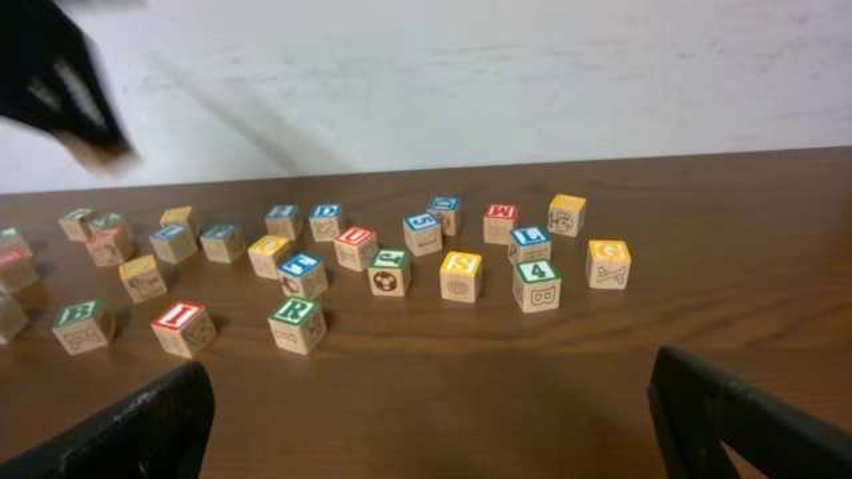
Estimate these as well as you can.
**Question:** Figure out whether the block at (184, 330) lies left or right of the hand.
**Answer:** Left.

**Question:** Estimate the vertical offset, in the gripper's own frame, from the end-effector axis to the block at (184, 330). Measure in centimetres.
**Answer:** 12.9 cm down.

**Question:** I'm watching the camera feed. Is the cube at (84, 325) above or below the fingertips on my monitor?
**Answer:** Above.

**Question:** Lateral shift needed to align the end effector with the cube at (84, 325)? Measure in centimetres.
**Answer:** 27.3 cm left.

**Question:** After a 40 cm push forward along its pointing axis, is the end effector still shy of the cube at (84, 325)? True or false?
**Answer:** False.

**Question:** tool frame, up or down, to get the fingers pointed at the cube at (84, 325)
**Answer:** Down.

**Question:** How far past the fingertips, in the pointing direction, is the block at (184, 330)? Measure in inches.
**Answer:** 7.7 in.

